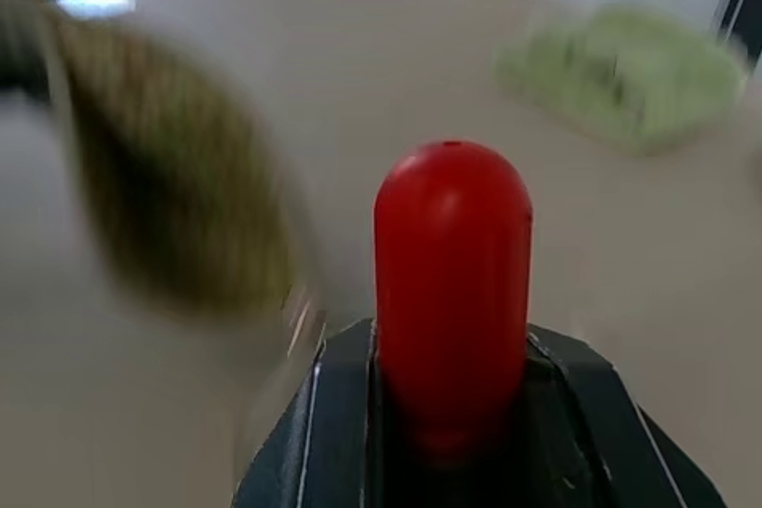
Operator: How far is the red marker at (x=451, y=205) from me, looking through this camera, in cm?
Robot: 6.4 cm
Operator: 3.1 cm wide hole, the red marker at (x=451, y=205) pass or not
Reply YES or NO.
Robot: YES
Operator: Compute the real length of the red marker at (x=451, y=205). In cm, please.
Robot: 3.6 cm
